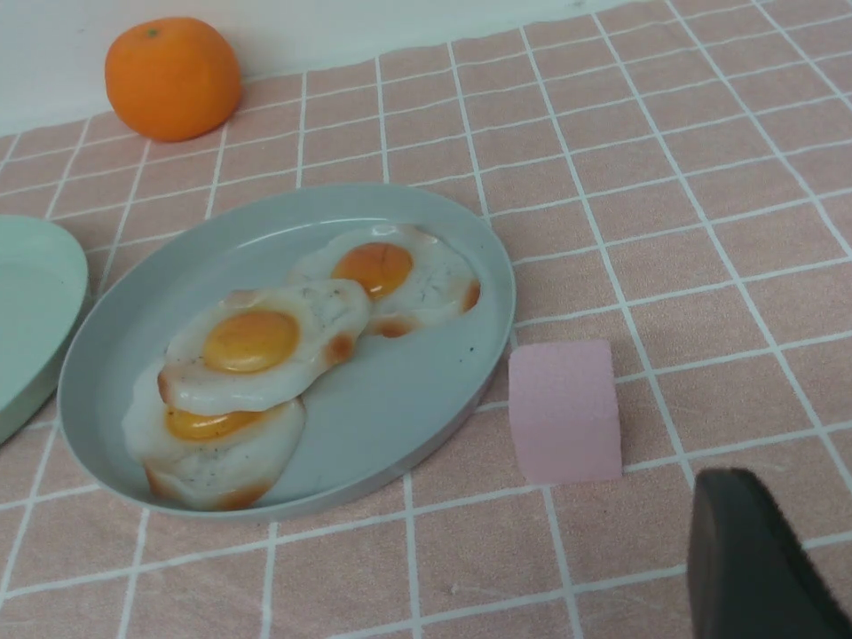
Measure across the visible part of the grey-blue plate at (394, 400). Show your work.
Physical span ≈ 18.3 cm
Edge pixels: (62, 431), (514, 281)
Span in pixels = √((514 - 62)² + (431 - 281)²) = 476 px
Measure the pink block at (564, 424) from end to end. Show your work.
Physical span ≈ 4.8 cm
Edge pixels: (557, 343), (569, 482)
Span in pixels = √((569 - 557)² + (482 - 343)²) = 140 px
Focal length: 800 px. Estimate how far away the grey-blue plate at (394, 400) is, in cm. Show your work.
Depth = focal length × physical span / span in pixels = 800 × 18.3 / 476 = 30.8 cm
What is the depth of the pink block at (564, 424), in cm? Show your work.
Depth = focal length × physical span / span in pixels = 800 × 4.8 / 140 = 27.4 cm
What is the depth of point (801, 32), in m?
0.47
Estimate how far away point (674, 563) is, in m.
0.25
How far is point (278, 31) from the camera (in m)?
0.52
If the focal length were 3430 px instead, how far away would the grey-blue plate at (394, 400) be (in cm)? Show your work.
Depth = focal length × physical span / span in pixels = 3430 × 18.3 / 476 = 131.9 cm
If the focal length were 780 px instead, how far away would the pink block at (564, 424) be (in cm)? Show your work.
Depth = focal length × physical span / span in pixels = 780 × 4.8 / 140 = 26.7 cm
